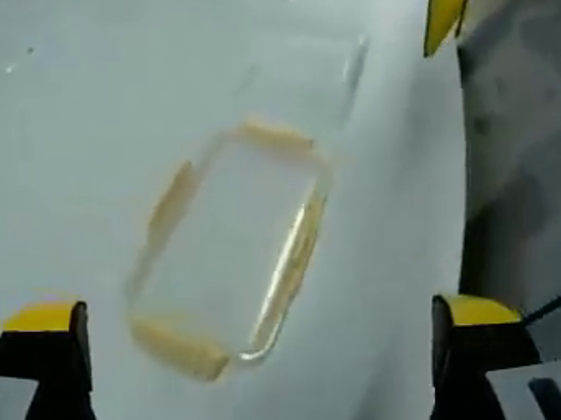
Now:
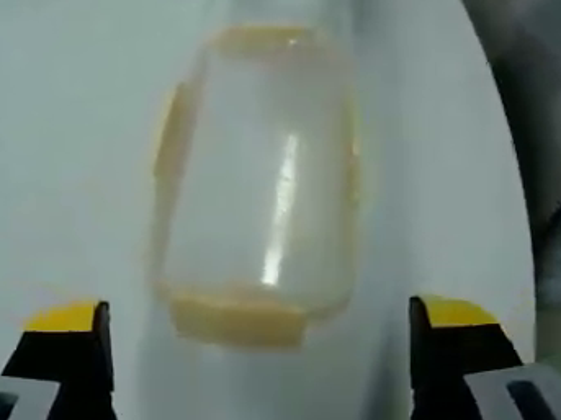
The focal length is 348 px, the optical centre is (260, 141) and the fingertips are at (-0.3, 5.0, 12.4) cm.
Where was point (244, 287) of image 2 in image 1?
[191, 328]
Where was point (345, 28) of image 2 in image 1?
[343, 146]
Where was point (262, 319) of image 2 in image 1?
[196, 354]
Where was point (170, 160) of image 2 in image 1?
[165, 219]
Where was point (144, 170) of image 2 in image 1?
[143, 219]
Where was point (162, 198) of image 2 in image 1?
[151, 246]
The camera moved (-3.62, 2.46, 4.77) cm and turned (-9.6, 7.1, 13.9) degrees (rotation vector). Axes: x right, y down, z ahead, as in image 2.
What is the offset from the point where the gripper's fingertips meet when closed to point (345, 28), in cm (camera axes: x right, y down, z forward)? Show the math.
Match in image 1: (343, 146)
Lens distortion: too large to triangulate
Estimated depth ≈ 25.0 cm
Right of the camera ≈ 6.5 cm
Down from the camera ≈ -8.6 cm
From the fingertips = (right, down, depth) - fingertips = (6.5, -8.6, 25.0) - (-0.3, 5.0, 12.4) = (6.8, -13.6, 12.6) cm
Would the fingertips close on that exact spot? no
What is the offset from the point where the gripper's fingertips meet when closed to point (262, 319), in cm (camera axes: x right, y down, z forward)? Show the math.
Match in image 1: (196, 354)
Lens distortion: large, but it has little effect on this depth
Without the rotation = (196, 354) rotated by (9.6, -7.1, -13.9) degrees = (202, 298)
Parallax in x = 202 - 262 = -60 px
Pixels from centre = 202 - 260 = -58 px
Depth = (focal length · move right - pixels from centre · move ahead) / parallax = (348 · (-3.62) - (-58) · 4.77) / (-60) = (-1259.76 - (-276.66)) / (-60) = -983.1 / (-60) = 16.4 cm
Right of the camera ≈ 0.1 cm
Down from the camera ≈ 9.3 cm
From the fingertips = (right, down, depth) - fingertips = (0.1, 9.3, 16.4) - (-0.3, 5.0, 12.4) = (0.4, 4.3, 4.0) cm
Would the fingertips close on that exact spot? no
